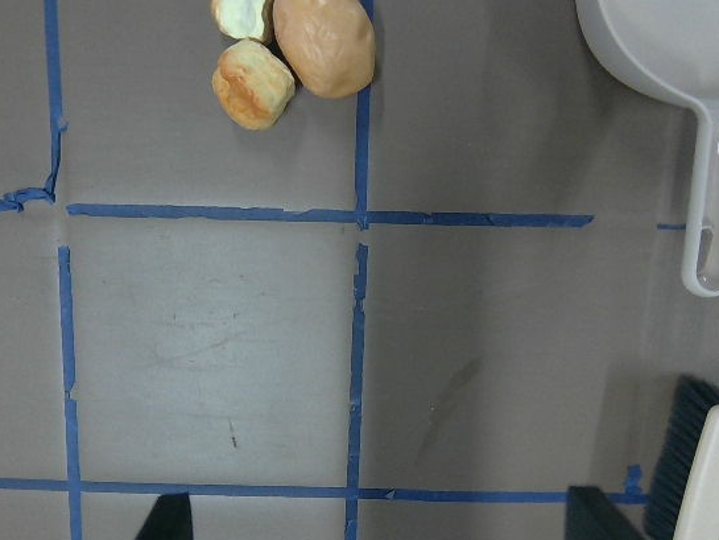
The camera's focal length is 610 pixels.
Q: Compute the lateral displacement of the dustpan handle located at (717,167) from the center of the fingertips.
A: 25.2 cm to the right
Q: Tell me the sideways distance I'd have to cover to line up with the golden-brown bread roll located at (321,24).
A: 1.8 cm to the left
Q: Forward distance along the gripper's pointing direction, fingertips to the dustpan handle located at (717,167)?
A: Roughly 27.2 cm
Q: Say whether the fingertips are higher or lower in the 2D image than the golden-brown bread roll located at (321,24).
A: Lower
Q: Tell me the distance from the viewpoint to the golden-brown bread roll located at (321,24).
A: Roughly 40.6 cm
